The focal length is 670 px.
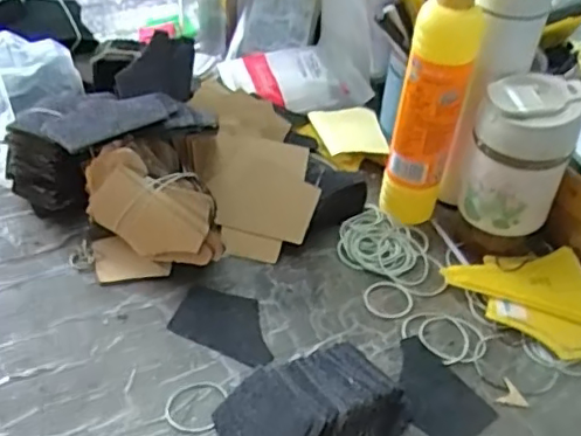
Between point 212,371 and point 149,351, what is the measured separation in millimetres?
54

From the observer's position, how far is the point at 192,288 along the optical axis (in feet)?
1.911

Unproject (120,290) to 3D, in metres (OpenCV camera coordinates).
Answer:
(-0.146, 0.063, 0.573)

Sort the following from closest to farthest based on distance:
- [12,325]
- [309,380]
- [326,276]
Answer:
[309,380] → [12,325] → [326,276]

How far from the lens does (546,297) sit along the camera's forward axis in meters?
0.578

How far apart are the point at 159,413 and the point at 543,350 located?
312 mm

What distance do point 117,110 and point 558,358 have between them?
42.8 cm

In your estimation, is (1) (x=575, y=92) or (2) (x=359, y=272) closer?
(1) (x=575, y=92)

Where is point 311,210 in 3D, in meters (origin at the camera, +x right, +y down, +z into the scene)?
(0.019, -0.006, 0.608)

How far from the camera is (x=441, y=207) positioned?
2.225ft

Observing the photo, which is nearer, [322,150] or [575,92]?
[575,92]

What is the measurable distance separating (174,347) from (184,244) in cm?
8.4

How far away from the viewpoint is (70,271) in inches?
23.03

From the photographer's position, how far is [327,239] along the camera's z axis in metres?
0.636

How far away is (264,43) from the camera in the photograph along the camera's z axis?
0.828 meters

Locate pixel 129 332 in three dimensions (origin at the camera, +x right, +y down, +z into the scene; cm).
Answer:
(-13.2, 9.3, 53.9)

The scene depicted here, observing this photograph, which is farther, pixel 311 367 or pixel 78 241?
pixel 78 241

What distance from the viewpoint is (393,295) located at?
58.6cm

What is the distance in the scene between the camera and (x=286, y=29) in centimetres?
83.4

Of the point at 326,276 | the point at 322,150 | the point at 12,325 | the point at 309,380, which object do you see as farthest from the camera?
the point at 322,150

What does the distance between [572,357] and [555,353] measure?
0.50 inches

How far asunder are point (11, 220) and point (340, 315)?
0.319 m

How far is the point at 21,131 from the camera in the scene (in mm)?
608
